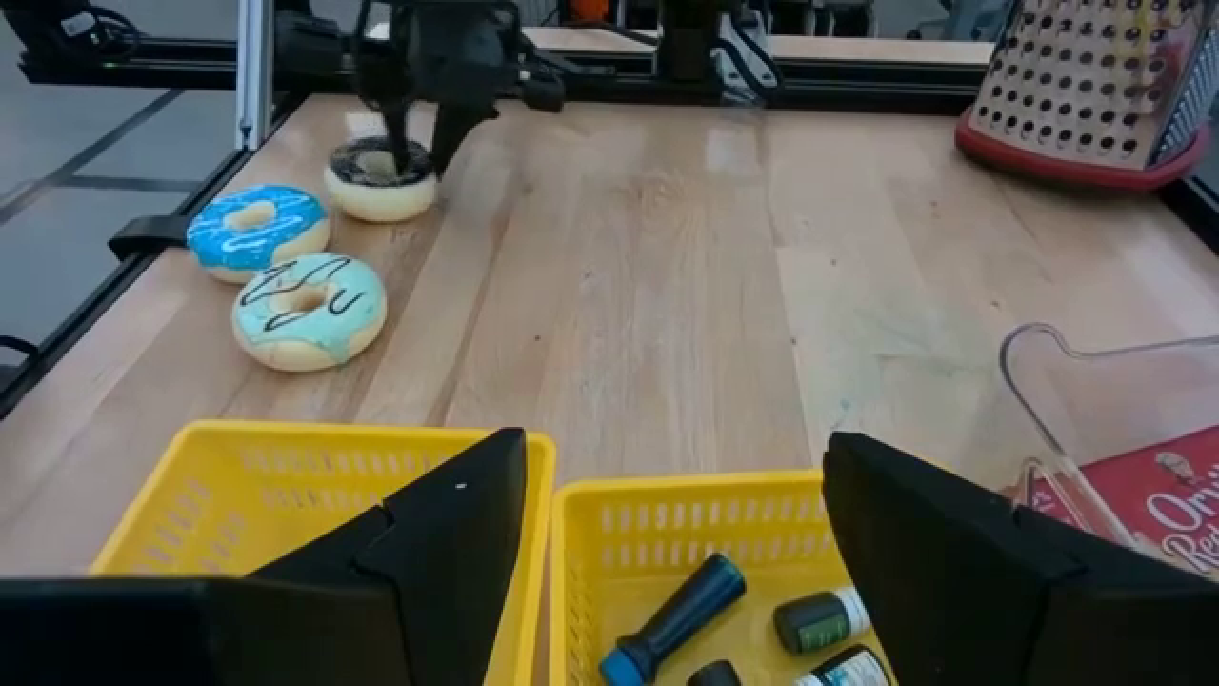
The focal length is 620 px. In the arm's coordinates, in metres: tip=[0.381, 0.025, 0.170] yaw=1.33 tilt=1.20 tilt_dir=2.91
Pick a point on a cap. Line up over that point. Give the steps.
Cap: pixel (616, 660)
Where the gripper would land: below the picture
Gap right in the picture ≈ -0.012 m
Gap up in the picture ≈ 0.022 m
Picture right, in the arm's axes = (cos(yaw), sin(yaw)) = (cos(1.33), sin(1.33)) = (0.238, 0.971)
Picture up, in the arm's axes = (-sin(yaw), cos(yaw)) = (-0.971, 0.238)
Move = gap right · picture right + gap up · picture up = -0.012 · (0.238, 0.971) + 0.022 · (-0.971, 0.238) = (-0.024, -0.006) m
New position = tip + move = (0.381, 0.025) + (-0.024, -0.006) = (0.357, 0.019) m
Length of the move = √((-0.024)² + (-0.006)²) = 0.025 m
Lined up to begin with (within 0.02 m)? 0.025 ≥ 0.02, so no
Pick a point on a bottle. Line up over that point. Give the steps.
Bottle: pixel (819, 620)
Where the gripper would land: below the picture
Gap right in the picture ≈ 0.065 m
Gap up in the picture ≈ 0.036 m
Picture right, in the arm's axes = (cos(yaw), sin(yaw)) = (cos(1.33), sin(1.33)) = (0.238, 0.971)
Picture up, in the arm's axes = (-sin(yaw), cos(yaw)) = (-0.971, 0.238)
Move = gap right · picture right + gap up · picture up = 0.065 · (0.238, 0.971) + 0.036 · (-0.971, 0.238) = (-0.019, 0.072) m
New position = tip + move = (0.381, 0.025) + (-0.019, 0.072) = (0.362, 0.097) m
Length of the move = √((-0.019)² + 0.072²) = 0.074 m
Lined up to begin with (within 0.02 m)? 0.074 ≥ 0.02, so no
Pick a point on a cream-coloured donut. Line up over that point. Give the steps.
Cream-coloured donut: pixel (378, 193)
Where the gripper would land: below the picture
Gap right in the picture ≈ -0.177 m
Gap up in the picture ≈ 0.320 m
Picture right, in the arm's axes = (cos(yaw), sin(yaw)) = (cos(1.33), sin(1.33)) = (0.238, 0.971)
Picture up, in the arm's axes = (-sin(yaw), cos(yaw)) = (-0.971, 0.238)
Move = gap right · picture right + gap up · picture up = -0.177 · (0.238, 0.971) + 0.320 · (-0.971, 0.238) = (-0.353, -0.096) m
New position = tip + move = (0.381, 0.025) + (-0.353, -0.096) = (0.028, -0.071) m
Length of the move = √((-0.353)² + (-0.096)²) = 0.366 m
Lined up to begin with (within 0.02 m)? 0.366 ≥ 0.02, so no
